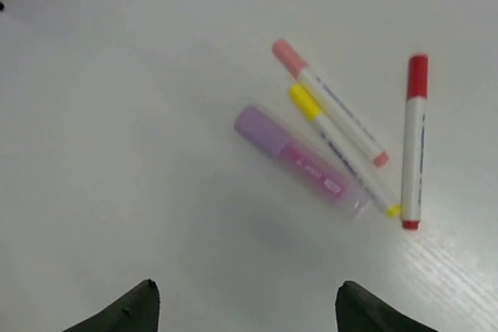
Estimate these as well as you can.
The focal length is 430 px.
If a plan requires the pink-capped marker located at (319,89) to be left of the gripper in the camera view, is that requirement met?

No.

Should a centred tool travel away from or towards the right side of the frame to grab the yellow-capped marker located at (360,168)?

Towards.

